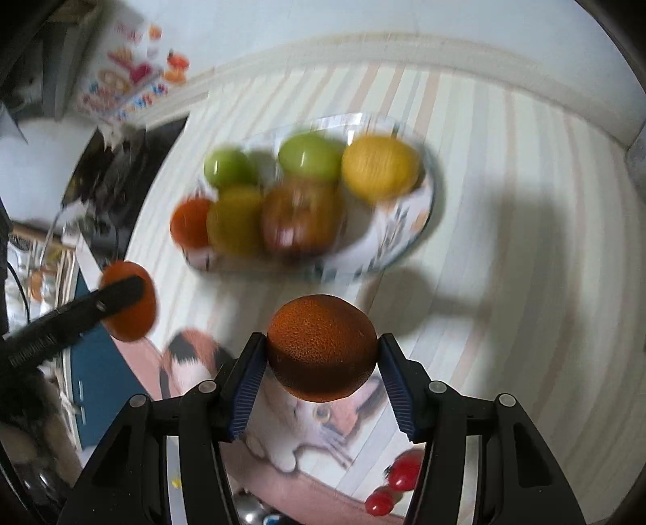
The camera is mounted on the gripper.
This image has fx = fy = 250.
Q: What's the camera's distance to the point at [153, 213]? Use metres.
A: 0.36 m
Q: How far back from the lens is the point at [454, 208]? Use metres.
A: 0.18 m
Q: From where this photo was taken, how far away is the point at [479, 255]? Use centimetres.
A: 17 cm
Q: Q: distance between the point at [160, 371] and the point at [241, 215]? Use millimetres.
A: 265 mm
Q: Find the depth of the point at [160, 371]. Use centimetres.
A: 28 cm
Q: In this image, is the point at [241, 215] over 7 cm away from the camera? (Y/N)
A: Y
